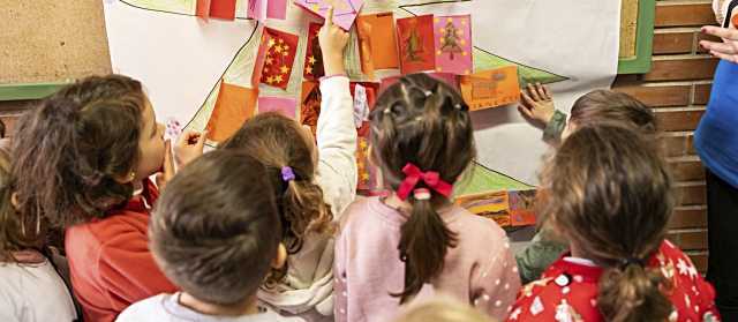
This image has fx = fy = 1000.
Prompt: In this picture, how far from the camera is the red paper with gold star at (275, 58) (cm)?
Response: The red paper with gold star at (275, 58) sits about 213 cm away.

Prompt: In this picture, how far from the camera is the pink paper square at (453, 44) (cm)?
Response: The pink paper square at (453, 44) sits about 211 cm away.

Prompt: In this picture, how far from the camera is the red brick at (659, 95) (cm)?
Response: The red brick at (659, 95) sits about 220 cm away.

